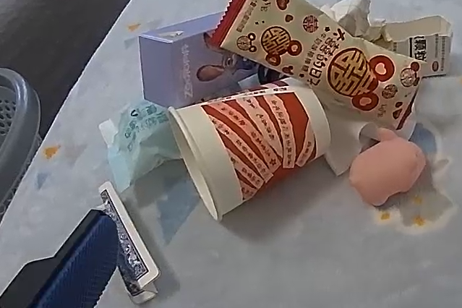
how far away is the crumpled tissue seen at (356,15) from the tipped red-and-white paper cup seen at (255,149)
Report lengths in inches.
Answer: 4.2 inches
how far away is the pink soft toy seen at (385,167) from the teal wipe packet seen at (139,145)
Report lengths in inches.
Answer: 6.1 inches
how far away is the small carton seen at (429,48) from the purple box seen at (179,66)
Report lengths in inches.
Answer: 7.0 inches
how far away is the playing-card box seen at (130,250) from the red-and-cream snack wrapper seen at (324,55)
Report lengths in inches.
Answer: 6.4 inches
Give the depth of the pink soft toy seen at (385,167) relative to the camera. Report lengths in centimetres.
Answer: 24.9 centimetres
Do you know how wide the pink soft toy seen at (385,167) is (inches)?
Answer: 1.5 inches
